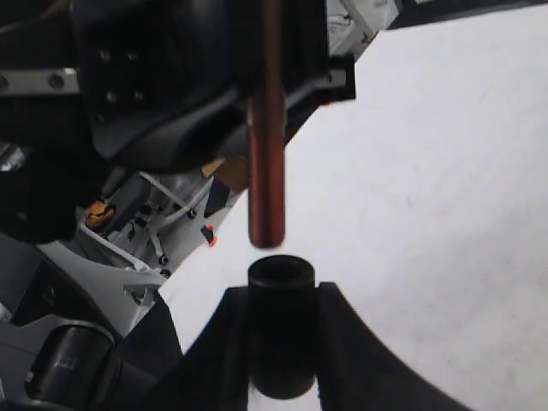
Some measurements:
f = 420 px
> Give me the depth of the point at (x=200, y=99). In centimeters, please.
I'd estimate 11.8 cm.
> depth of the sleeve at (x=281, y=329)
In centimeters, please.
I'd say 10.1 cm.
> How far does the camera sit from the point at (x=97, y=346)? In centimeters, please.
It's roughly 41.2 cm from the lens.
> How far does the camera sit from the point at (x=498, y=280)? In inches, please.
Estimated at 12.4 in.
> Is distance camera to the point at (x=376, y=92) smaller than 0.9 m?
yes
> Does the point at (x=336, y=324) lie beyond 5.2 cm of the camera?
yes
